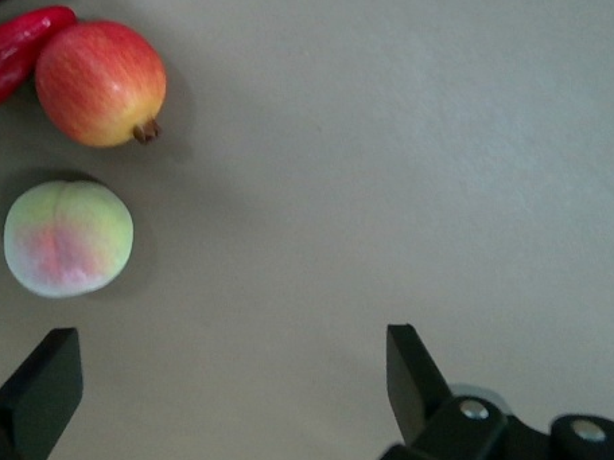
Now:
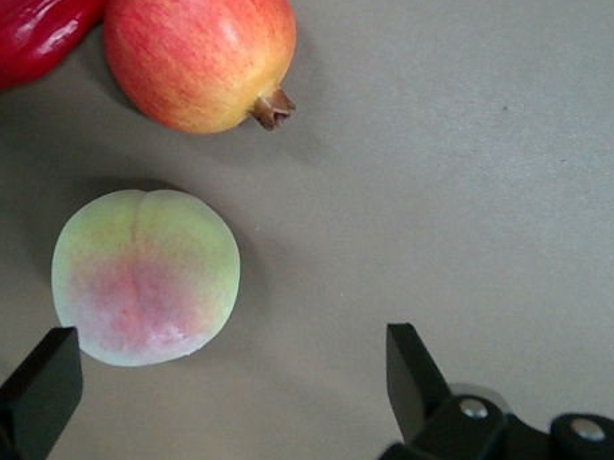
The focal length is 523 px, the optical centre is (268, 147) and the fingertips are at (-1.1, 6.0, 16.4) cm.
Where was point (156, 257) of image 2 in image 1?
[68, 225]
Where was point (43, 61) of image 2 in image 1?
out of view
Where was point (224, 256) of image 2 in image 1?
[115, 225]
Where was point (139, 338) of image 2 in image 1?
[57, 276]
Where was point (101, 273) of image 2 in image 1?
[33, 235]
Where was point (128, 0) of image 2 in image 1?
[47, 64]
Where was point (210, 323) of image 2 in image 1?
[104, 269]
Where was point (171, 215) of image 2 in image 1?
[81, 199]
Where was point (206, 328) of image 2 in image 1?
[102, 272]
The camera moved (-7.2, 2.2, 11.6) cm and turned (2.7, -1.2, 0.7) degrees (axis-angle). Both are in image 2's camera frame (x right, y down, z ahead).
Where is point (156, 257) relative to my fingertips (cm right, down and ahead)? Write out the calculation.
Match in image 1: (68, 225)
Lens distortion: small
Without the rotation = (68, 225) rotated by (-2.7, 1.2, -0.7) degrees = (80, 252)
Shift in x = 80 - 156 = -76 px
Pixels from centre = 80 - 268 = -188 px
Depth = (focal length * move right - pixels from centre * move ahead) / shift = (523 * (-7.2) - (-188) * 11.6) / (-76) = (-3765.6 - (-2180.8)) / (-76) = -1584.8 / (-76) = 20.9 cm
Right of the camera = (x - centre x) * depth / focal length = (156 - 268) * 20.9 / 523 = -4.5 cm
Down from the camera = (y - centre y) * depth / focal length = (257 - 147) * 20.9 / 523 = 4.4 cm
Offset = (right, down, depth) - fingertips = (-4.5, 4.4, 20.9) - (-1.1, 6.0, 16.4) = (-3.4, -1.6, 4.5) cm
Between the fingers? no
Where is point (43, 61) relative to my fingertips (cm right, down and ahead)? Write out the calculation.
Match in image 1: out of view, so can't triangulate
Estimated depth ~ 23.2 cm
Right of the camera = (x - centre x) * depth / focal length = (43 - 268) * 23.2 / 523 = -10.0 cm
Down from the camera = (y - centre y) * depth / focal length = (61 - 147) * 23.2 / 523 = -3.8 cm
Offset = (right, down, depth) - fingertips = (-10.0, -3.8, 23.2) - (-1.1, 6.0, 16.4) = (-8.9, -9.8, 6.8) cm
Between the fingers? no
